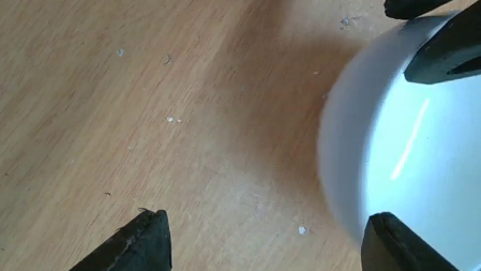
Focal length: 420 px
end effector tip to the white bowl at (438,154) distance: 5.5 in
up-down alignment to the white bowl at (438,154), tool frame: 1.9 in down
